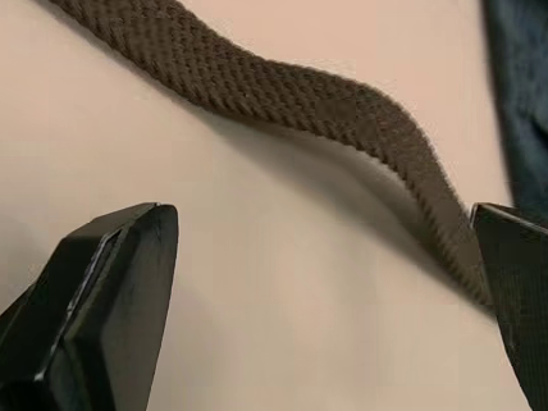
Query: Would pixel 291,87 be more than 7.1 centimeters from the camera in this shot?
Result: Yes.
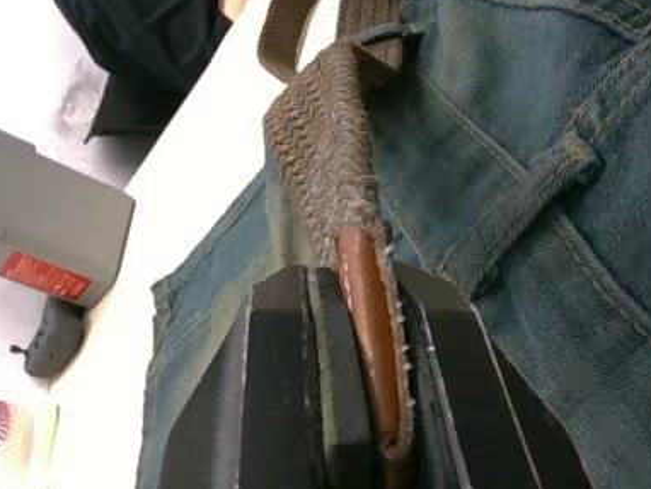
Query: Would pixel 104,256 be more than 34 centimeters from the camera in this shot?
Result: Yes.
